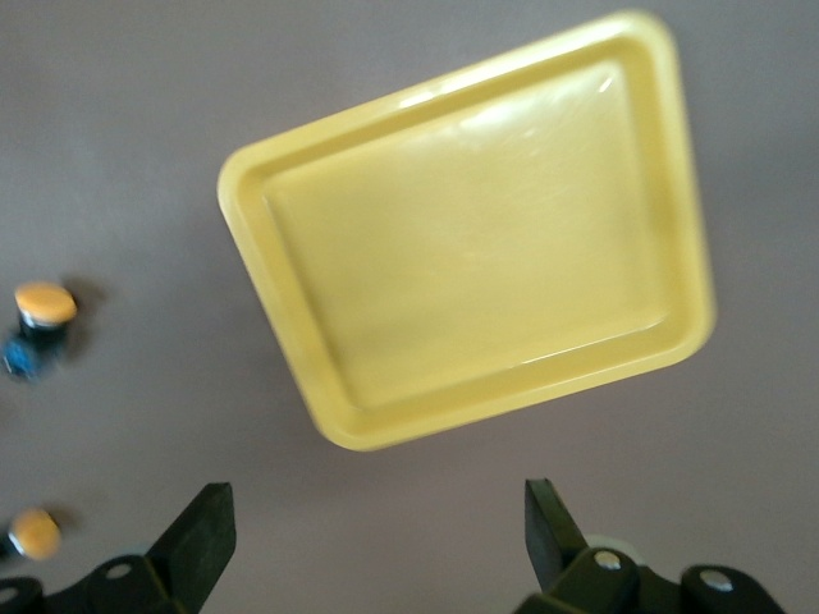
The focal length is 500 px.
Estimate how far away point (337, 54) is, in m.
0.354
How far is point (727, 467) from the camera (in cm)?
46.1
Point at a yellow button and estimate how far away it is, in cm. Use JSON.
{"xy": [46, 303], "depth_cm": 39.0}
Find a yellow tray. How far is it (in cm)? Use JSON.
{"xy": [474, 246], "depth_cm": 39.9}
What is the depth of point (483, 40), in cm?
34.9
